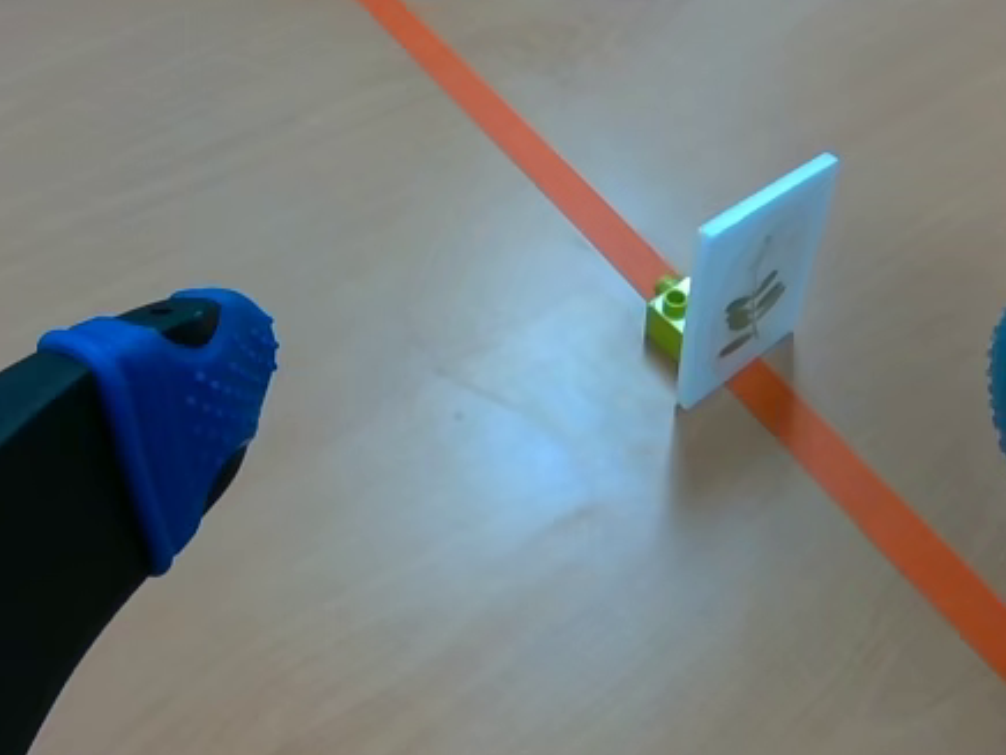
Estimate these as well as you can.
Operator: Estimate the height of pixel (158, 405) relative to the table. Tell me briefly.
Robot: Measured up from the table, pixel (158, 405) is at 220 mm.
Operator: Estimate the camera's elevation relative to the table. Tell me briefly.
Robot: The lens's height over the table is 300 mm.
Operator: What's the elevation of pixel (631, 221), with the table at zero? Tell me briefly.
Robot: Measured up from the table, pixel (631, 221) is at 0 mm.
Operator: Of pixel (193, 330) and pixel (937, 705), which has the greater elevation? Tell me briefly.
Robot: Of pixel (193, 330) and pixel (937, 705), pixel (193, 330) is higher.
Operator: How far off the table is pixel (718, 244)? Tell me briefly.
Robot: Relative to the table, the height of pixel (718, 244) is 85 mm.
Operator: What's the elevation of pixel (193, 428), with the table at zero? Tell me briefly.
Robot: Measured up from the table, pixel (193, 428) is at 214 mm.
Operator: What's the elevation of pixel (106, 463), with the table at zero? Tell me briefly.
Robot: Pixel (106, 463) is 220 mm above the table.
